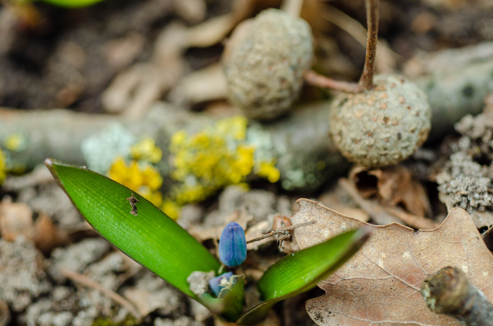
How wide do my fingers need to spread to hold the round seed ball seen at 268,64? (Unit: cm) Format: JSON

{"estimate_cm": 1.7}

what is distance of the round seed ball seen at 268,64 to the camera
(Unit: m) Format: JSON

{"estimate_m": 0.085}

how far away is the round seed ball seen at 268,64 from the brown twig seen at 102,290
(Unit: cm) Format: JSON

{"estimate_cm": 5.6}

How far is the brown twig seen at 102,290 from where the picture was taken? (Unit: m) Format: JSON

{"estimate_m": 0.084}

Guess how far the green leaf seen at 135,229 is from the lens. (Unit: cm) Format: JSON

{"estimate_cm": 7.1}

